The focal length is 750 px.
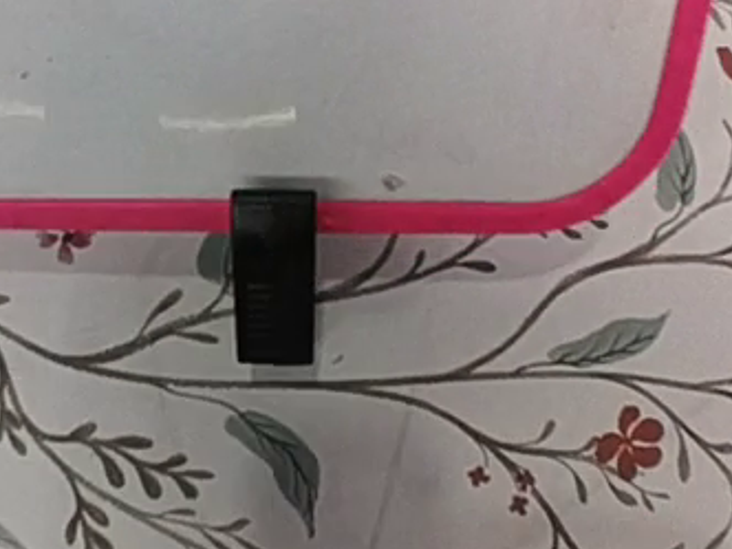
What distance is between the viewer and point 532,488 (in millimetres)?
147

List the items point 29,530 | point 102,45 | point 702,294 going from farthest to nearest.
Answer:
1. point 702,294
2. point 29,530
3. point 102,45

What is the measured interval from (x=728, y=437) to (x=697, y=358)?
2.0cm

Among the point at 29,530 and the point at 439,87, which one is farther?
the point at 29,530

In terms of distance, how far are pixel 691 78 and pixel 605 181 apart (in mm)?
23

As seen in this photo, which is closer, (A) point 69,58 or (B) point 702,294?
(A) point 69,58

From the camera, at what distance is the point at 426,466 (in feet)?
0.48

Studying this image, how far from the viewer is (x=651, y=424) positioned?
0.15m

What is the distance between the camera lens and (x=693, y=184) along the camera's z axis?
0.16 meters

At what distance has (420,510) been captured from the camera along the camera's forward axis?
0.471ft

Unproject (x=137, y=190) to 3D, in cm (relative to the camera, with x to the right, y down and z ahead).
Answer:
(-3.6, -1.3, 11.6)

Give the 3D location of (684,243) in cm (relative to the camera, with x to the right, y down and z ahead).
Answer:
(7.2, -0.6, 16.0)

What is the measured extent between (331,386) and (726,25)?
0.440 ft

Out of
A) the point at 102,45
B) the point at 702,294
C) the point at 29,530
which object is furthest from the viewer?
the point at 702,294

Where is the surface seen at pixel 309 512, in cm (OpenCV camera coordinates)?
(-1.0, 4.6, 14.1)

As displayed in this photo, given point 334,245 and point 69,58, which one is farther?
point 334,245

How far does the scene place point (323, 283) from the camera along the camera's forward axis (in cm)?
14.8

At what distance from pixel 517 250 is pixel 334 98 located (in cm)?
6.1

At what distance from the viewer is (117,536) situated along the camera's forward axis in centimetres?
13.5

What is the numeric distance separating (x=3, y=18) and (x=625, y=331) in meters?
0.13

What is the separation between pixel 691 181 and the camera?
16.3cm

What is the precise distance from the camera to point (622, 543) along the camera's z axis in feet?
0.48

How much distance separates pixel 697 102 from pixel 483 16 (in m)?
0.09
